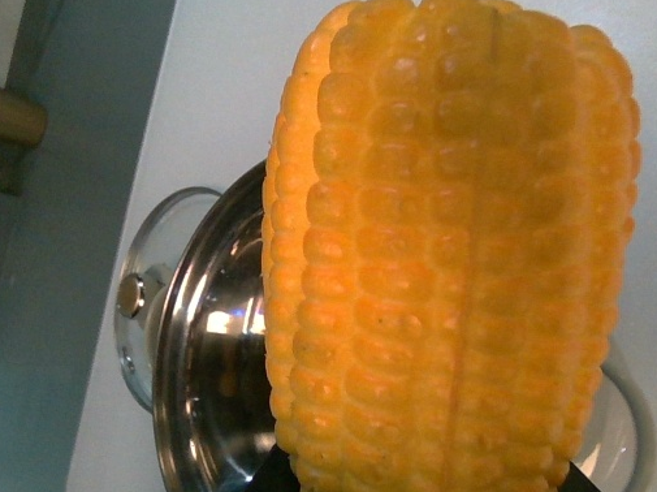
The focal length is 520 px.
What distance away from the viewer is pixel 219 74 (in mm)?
588

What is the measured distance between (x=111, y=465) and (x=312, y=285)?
62.1 cm

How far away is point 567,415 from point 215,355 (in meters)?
0.294

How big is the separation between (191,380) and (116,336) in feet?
0.961

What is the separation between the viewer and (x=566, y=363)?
0.060 metres

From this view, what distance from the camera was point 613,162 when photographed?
2.46 inches

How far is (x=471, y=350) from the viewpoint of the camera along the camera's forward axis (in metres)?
0.059

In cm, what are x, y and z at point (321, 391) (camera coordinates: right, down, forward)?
(-0.1, 1.8, 6.3)

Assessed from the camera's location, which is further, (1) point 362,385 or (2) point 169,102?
(2) point 169,102

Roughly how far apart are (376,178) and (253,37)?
0.551 metres

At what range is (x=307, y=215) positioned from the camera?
66mm

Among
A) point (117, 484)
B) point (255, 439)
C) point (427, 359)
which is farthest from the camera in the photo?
point (117, 484)

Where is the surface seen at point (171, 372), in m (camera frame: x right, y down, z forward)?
(-0.098, 0.079, 0.326)

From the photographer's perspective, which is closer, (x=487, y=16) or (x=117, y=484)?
(x=487, y=16)

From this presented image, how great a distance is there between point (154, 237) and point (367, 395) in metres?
0.569

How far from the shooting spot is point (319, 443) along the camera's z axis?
64mm

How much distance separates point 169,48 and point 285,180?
674 millimetres

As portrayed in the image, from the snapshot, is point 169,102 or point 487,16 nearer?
point 487,16

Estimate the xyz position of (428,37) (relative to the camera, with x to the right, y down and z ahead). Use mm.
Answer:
(12, -25, 62)

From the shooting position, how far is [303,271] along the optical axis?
0.217 ft

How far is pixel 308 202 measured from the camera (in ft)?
0.217

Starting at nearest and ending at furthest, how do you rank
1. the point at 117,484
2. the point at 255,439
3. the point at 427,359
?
the point at 427,359 → the point at 255,439 → the point at 117,484

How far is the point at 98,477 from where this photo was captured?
59.6 centimetres
